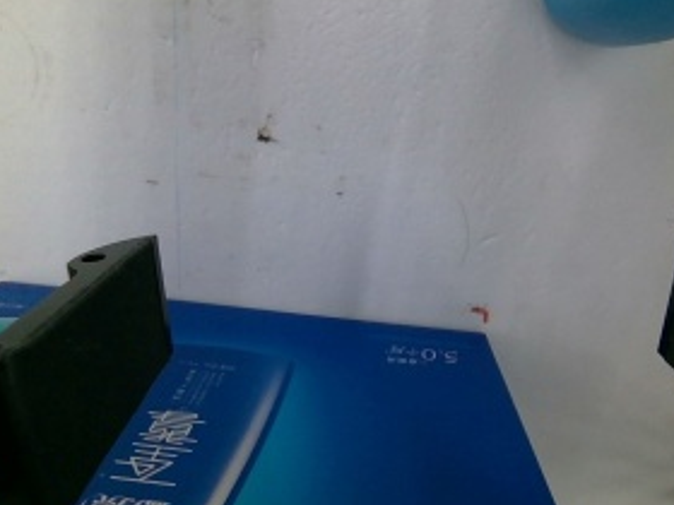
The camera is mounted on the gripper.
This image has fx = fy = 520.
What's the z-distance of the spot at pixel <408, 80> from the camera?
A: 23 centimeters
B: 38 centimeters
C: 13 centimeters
A
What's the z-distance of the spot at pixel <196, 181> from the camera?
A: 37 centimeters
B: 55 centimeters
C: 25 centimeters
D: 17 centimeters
C
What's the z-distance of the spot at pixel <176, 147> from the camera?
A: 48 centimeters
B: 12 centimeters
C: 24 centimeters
C
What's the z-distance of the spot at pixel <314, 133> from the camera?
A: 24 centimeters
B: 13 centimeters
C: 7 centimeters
A
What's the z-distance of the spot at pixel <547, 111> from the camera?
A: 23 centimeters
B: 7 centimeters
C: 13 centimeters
A
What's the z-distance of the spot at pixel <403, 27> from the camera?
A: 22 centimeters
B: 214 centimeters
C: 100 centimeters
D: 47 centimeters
A
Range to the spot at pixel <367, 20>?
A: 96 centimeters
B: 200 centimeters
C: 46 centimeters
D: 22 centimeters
D
